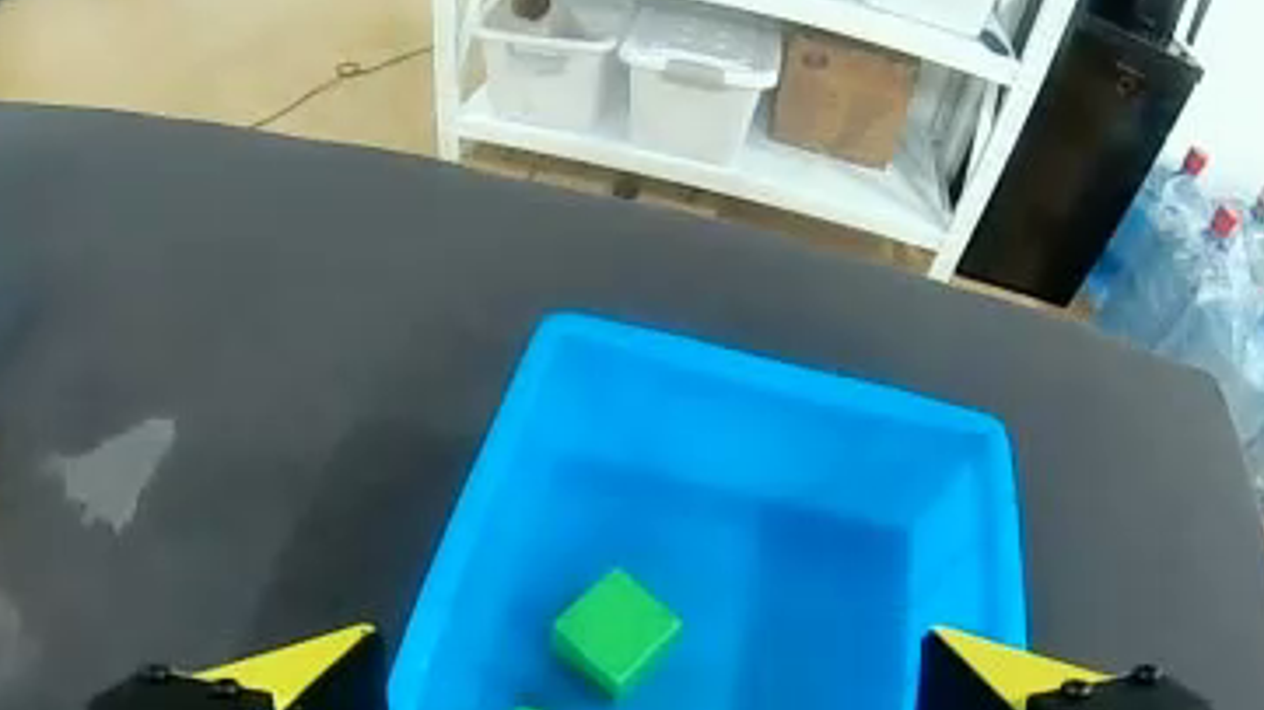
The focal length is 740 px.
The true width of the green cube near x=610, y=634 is 1.3 inches.
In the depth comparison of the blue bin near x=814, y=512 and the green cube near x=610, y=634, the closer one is the green cube.
